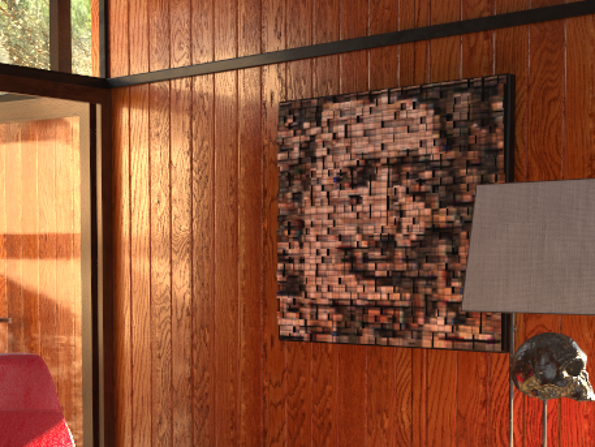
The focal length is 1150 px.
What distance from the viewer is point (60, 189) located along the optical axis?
4.97m

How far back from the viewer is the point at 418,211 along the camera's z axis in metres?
3.89

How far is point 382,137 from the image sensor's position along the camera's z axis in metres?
3.99

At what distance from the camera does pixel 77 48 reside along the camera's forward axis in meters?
4.80

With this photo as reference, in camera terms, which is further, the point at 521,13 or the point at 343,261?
the point at 343,261

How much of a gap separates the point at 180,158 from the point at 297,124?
651 millimetres

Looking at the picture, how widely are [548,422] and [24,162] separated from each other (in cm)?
260

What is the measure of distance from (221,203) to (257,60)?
22.0 inches

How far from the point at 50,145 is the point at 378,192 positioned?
1.70 m

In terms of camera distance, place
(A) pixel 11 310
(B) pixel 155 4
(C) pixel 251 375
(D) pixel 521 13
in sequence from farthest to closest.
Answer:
(A) pixel 11 310, (B) pixel 155 4, (C) pixel 251 375, (D) pixel 521 13

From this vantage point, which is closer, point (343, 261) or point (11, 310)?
point (343, 261)

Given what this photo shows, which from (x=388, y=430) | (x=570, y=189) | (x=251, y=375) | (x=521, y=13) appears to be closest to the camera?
(x=570, y=189)

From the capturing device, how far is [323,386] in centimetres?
419

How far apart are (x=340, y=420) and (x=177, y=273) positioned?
3.15 feet

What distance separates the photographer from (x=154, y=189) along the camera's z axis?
4735 mm

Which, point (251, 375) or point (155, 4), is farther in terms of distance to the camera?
point (155, 4)

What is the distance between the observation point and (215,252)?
14.8 feet

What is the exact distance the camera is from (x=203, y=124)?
180 inches

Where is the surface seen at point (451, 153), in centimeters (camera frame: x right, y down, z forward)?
(49, -22, 383)

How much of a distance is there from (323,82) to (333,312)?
824 mm

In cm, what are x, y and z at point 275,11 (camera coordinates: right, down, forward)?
(-9, -78, 437)

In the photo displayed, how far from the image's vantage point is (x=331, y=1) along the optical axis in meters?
4.21

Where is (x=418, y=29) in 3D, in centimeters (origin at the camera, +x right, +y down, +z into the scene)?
(39, -64, 397)
